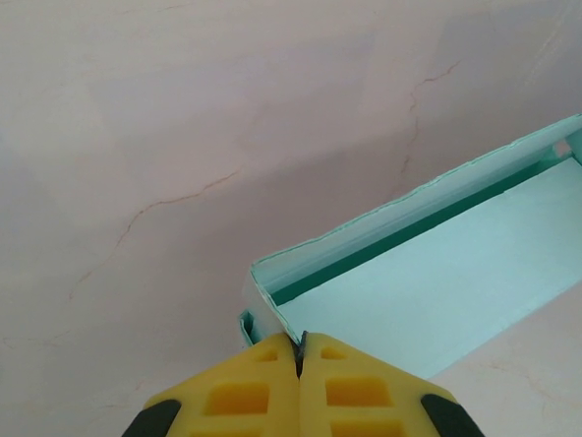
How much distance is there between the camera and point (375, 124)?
298 millimetres

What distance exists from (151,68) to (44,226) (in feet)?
0.513

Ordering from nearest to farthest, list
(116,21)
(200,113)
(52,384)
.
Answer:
(52,384)
(200,113)
(116,21)

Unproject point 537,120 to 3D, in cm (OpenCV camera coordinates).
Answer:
(20.3, -8.0, 31.1)

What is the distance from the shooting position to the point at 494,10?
39.3 cm

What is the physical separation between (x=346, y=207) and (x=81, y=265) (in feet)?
0.546

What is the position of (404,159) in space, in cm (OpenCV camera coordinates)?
(8.3, -4.3, 28.1)

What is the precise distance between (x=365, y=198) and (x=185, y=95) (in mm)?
162

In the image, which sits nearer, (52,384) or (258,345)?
(258,345)

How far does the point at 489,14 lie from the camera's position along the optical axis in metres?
0.388

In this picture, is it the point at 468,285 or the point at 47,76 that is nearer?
the point at 468,285

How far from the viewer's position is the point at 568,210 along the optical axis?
138mm

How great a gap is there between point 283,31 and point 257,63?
0.174 ft

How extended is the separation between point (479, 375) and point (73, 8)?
43.8 cm

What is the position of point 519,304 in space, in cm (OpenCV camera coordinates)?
(7.3, 2.8, 12.2)

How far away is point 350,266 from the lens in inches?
4.96

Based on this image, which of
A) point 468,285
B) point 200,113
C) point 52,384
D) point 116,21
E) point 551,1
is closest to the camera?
point 468,285

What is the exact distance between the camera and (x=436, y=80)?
33.0cm

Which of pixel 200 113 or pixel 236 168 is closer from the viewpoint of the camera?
pixel 236 168

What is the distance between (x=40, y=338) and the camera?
0.205 metres

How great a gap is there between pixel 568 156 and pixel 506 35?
0.958 feet

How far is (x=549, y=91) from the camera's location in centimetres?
33.1

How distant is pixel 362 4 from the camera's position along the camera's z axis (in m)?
0.383
